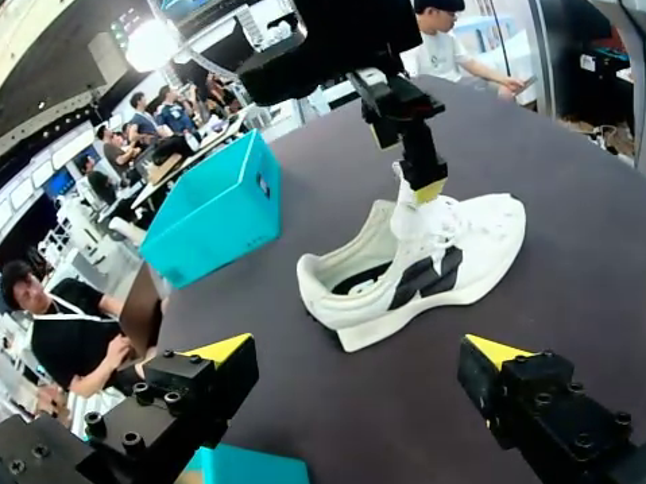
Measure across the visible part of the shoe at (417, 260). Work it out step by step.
True size ≈ 14.2 cm
Edges: (375, 201), (448, 304)
Size in pixels = sqrt((448 - 375)^2 + (304 - 201)^2) = 126 px
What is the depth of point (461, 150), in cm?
53.6
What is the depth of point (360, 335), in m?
0.312
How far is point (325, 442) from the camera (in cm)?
24.6
